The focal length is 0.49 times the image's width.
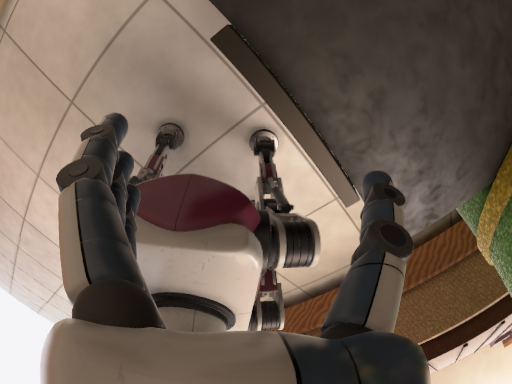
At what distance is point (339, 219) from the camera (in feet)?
3.524

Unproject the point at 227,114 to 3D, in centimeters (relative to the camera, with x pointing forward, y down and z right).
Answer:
(77.6, -25.0, -9.2)

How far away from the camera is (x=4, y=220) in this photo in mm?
1101

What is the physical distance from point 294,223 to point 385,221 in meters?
0.360

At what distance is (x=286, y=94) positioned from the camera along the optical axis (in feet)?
0.827

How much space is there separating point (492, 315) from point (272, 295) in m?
1.080

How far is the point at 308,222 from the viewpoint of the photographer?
1.520ft

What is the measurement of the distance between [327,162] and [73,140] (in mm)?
976

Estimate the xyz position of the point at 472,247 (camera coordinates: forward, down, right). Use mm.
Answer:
(880, 273, 1066)

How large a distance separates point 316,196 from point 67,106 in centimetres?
105.0

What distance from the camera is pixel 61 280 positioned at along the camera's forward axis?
4.955 feet

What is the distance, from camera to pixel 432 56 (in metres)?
0.244

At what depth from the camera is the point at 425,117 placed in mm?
301

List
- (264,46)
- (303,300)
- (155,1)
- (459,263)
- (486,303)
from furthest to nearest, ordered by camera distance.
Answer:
1. (303,300)
2. (459,263)
3. (486,303)
4. (155,1)
5. (264,46)

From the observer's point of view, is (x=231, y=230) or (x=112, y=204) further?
(x=231, y=230)

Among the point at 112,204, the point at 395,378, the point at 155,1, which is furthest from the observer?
the point at 155,1

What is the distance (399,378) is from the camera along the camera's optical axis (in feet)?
0.100

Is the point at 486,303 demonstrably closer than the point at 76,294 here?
No

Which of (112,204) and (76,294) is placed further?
(112,204)

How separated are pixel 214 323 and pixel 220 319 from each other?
20 mm

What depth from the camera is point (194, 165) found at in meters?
0.893

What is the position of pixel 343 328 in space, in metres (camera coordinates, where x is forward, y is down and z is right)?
(0.060, 0.039, 0.025)

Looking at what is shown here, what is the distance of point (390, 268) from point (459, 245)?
1.328m
